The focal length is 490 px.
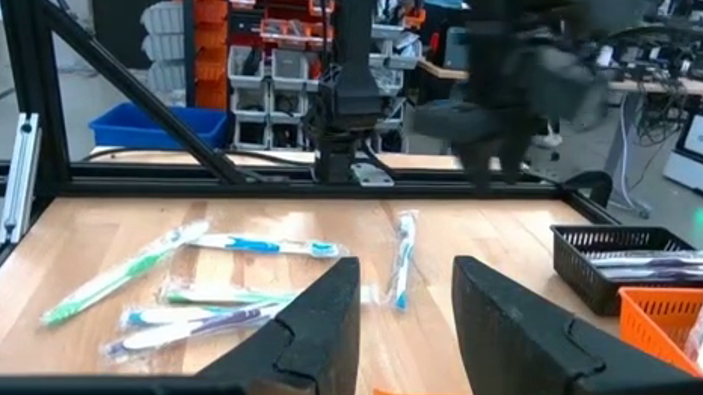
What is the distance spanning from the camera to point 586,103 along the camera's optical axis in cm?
35.8

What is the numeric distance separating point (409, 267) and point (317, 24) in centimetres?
185.4

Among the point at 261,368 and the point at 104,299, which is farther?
the point at 104,299

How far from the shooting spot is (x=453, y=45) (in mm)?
2179

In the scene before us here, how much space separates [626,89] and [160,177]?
256.6 centimetres

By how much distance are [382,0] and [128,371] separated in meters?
2.035

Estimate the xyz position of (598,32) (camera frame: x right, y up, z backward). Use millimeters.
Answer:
(164, 110, -319)

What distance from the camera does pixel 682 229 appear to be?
2687 millimetres

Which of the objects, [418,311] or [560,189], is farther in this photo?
[560,189]

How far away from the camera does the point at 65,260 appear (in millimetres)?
492

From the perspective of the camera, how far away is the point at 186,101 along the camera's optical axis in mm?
2590

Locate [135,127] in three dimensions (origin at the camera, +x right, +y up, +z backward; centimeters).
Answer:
(-101.6, 33.0, -228.8)

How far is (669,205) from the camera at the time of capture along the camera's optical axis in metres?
2.986

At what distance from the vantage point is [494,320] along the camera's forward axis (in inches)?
3.14

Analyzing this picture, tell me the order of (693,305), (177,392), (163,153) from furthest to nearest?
(163,153), (693,305), (177,392)

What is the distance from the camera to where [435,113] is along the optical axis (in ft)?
1.221

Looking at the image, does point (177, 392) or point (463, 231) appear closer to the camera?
point (177, 392)

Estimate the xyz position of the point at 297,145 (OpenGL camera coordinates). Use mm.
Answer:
(-255, 249, -2333)

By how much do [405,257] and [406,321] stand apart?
0.363 feet

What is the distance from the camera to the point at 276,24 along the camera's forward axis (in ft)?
7.005

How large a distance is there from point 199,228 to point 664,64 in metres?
3.104

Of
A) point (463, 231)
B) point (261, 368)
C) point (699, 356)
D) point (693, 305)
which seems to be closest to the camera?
point (261, 368)

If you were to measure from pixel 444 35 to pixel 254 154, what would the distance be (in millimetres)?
1664
